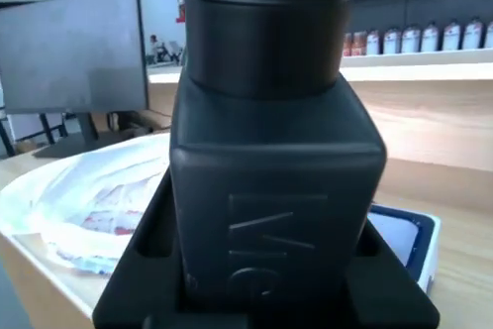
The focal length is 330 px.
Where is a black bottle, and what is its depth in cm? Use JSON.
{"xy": [278, 148], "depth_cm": 5.4}
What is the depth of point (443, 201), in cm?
44.4
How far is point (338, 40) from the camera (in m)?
0.061
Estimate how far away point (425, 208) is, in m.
0.437
